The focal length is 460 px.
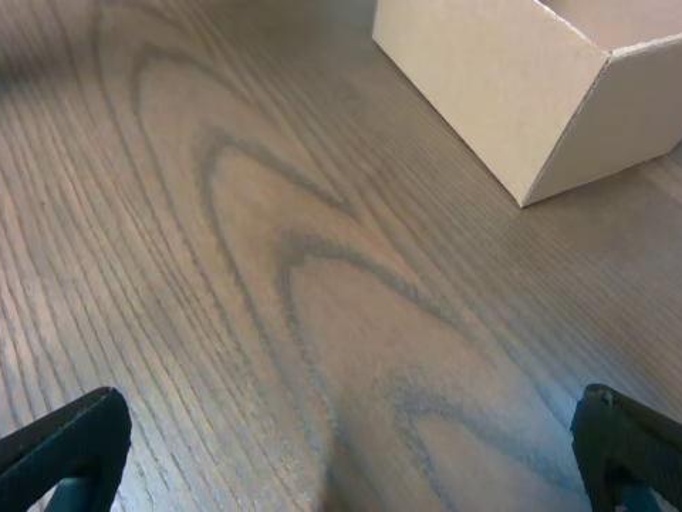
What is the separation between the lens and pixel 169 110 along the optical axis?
304mm

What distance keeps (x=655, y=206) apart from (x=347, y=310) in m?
0.209

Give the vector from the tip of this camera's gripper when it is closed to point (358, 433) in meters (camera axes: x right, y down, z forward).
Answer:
(0.007, 0.041, 0.101)

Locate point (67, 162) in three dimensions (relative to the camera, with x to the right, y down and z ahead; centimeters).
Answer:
(-16.1, -5.5, 27.1)

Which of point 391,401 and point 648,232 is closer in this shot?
point 391,401

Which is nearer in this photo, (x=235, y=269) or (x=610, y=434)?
(x=610, y=434)

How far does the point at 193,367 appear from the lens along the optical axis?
20.7 centimetres

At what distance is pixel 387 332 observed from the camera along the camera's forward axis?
8.79 inches

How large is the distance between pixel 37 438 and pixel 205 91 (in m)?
0.287

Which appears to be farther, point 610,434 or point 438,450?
point 438,450

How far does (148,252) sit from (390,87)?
204mm

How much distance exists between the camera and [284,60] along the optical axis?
344 millimetres

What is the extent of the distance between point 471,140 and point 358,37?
0.141m

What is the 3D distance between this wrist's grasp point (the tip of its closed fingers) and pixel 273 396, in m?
0.114

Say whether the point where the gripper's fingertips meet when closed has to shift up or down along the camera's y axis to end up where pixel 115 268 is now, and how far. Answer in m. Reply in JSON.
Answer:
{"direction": "up", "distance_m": 0.028}

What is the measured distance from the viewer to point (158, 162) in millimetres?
276

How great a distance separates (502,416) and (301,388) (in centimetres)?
9.0

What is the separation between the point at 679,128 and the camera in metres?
0.285

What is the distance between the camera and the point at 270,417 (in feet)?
0.646

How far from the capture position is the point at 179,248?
24.3cm

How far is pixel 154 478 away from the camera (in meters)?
0.181

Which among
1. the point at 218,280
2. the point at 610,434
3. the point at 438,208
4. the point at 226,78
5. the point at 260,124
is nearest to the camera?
the point at 610,434

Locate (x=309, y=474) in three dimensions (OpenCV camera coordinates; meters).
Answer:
(-0.013, 0.088, 0.185)

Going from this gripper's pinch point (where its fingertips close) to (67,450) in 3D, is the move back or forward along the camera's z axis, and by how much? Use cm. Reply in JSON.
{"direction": "back", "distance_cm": 1.8}

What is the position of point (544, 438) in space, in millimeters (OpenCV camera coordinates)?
(89, 80, 199)

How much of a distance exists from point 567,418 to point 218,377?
6.19 inches

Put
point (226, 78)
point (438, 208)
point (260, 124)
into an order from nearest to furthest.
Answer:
1. point (438, 208)
2. point (260, 124)
3. point (226, 78)
